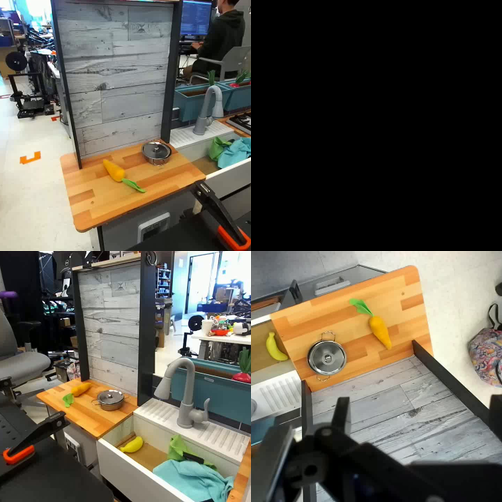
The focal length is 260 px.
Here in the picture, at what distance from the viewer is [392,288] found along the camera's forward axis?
0.665 m

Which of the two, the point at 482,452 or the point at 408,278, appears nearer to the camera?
the point at 482,452

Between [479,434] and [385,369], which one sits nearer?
[479,434]

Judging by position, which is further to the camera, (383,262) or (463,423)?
(383,262)

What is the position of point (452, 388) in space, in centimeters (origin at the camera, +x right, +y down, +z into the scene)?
(16.5, 2.6, 56.0)

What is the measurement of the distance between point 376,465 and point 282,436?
0.143ft

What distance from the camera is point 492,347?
1279 millimetres

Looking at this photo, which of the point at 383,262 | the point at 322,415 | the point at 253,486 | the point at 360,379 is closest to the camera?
the point at 253,486

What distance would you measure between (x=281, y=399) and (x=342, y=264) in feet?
2.312

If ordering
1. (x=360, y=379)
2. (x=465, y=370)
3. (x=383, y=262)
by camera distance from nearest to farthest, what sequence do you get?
(x=360, y=379), (x=383, y=262), (x=465, y=370)

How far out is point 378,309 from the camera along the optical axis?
0.682 meters

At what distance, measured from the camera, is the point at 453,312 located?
52.38 inches

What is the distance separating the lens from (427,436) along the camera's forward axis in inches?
18.89

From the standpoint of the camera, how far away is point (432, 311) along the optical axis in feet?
4.269

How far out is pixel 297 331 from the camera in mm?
661

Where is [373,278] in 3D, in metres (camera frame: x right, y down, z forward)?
(-0.007, -0.246, 0.646)

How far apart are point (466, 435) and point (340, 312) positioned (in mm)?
426

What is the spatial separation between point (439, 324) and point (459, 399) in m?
0.878

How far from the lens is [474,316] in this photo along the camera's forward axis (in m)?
1.364

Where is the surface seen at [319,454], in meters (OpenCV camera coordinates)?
(-0.023, 0.032, 0.104)

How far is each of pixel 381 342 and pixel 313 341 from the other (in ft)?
0.612

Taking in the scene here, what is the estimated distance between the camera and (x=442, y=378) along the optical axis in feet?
1.966

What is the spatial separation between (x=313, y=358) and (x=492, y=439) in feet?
1.490
